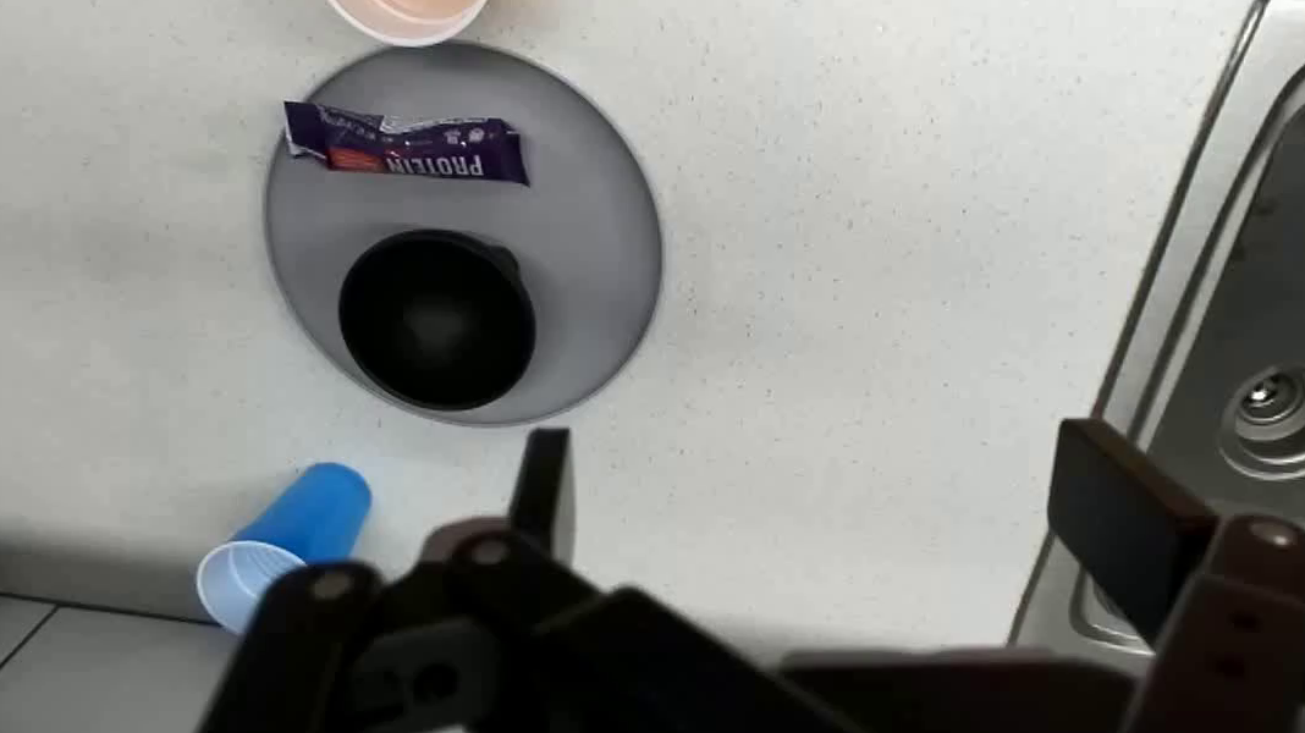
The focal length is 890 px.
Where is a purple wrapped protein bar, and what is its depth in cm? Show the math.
Location: (412, 149)
Endpoints: (285, 133), (521, 153)
Span in pixels = √((521 - 285)² + (153 - 133)²) = 237 px
Physical span ≈ 14.6 cm
Distance = focal length · physical span / span in pixels = 890 · 14.6 / 237 = 54.8 cm
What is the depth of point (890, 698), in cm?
8.7
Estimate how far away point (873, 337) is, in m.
0.604
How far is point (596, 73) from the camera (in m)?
0.541
